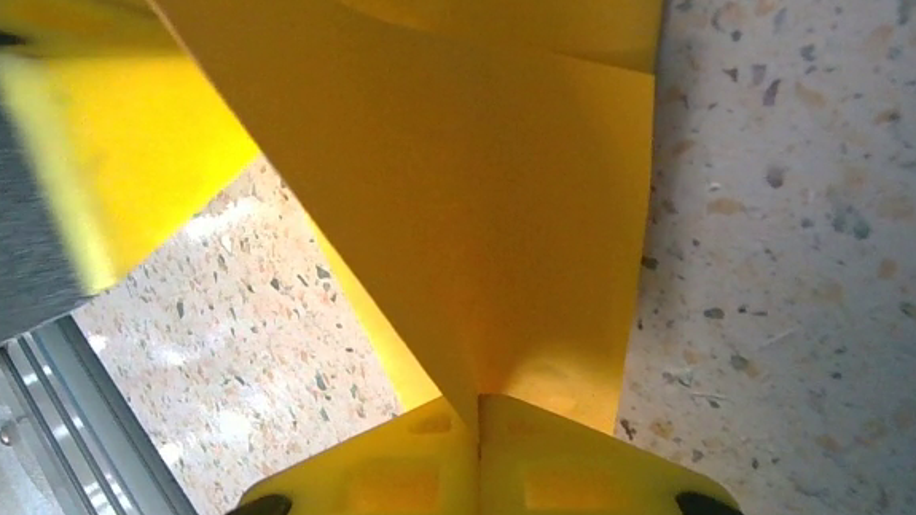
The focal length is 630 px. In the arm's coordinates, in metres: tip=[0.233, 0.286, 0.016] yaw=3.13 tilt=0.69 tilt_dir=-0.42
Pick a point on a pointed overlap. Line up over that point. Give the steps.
Pointed overlap: pixel (438, 172)
Where the gripper would land: (512, 402)
Gap right in the picture ≈ 0.001 m
Gap up in the picture ≈ 0.040 m
Picture right, in the arm's axes = (cos(yaw), sin(yaw)) = (cos(3.13), sin(3.13)) = (-1.000, 0.012)
Picture up, in the arm's axes = (-sin(yaw), cos(yaw)) = (-0.012, -1.000)
Move = gap right × picture right + gap up × picture up = 0.001 × (-1.000, 0.012) + 0.040 × (-0.012, -1.000) = (-0.001, -0.040) m
Target = tip + move = (0.233, 0.286) + (-0.001, -0.040) = (0.232, 0.246) m
Distance to move = √((-0.001)² + (-0.040)²) = 0.040 m
Lined up already (within 0.02 m)? 0.040 ≥ 0.02, so no
